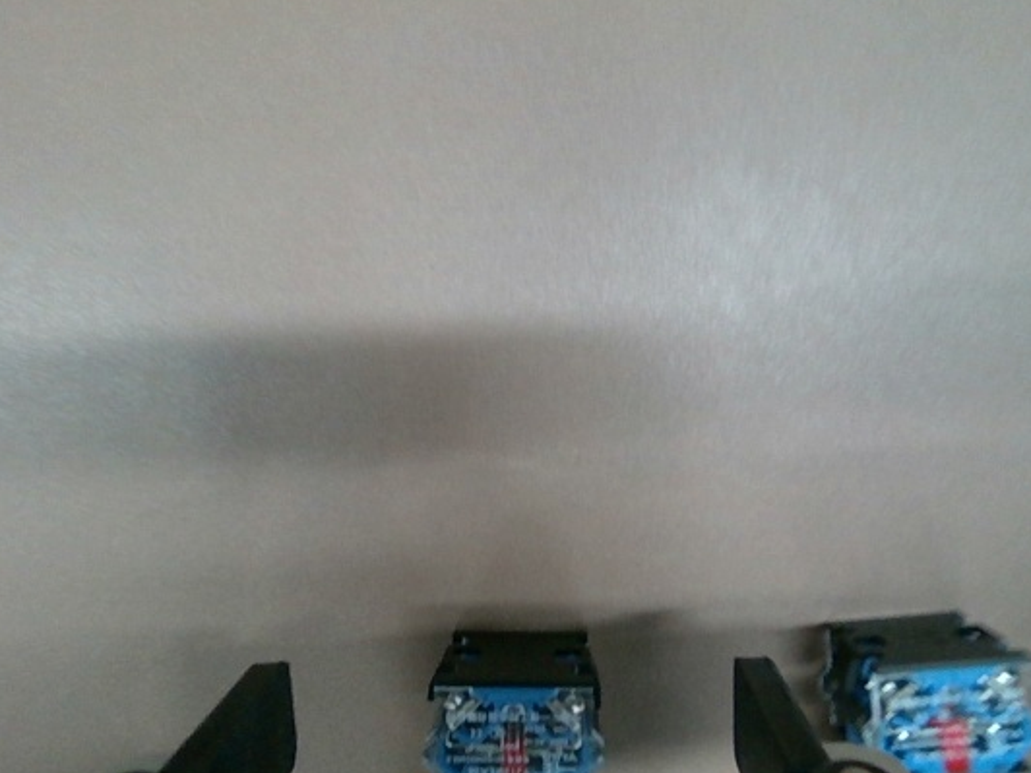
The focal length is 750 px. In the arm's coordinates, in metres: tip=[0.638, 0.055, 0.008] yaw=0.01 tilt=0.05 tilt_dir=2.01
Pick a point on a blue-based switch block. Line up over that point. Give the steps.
Blue-based switch block: pixel (512, 729)
Going straight down, the gripper lands at: (513, 673)
Offset right in the image ≈ 0.001 m
Offset up in the image ≈ -0.004 m
Image right, in the arm's axes = (cos(yaw), sin(yaw)) = (cos(0.01), sin(0.01)) = (1.000, 0.010)
Image up, in the arm's axes = (-sin(yaw), cos(yaw)) = (-0.010, 1.000)
Move = offset right · image right + offset up · image up = 0.001 · (1.000, 0.010) + (-0.004) · (-0.010, 1.000) = (0.001, -0.004) m
Goal = tip + move = (0.638, 0.055) + (0.001, -0.004) = (0.639, 0.051) m
Distance to move = √(0.001² + (-0.004)²) = 0.004 m
Lined up to begin with (within 0.02 m)? 0.004 < 0.02, so yes
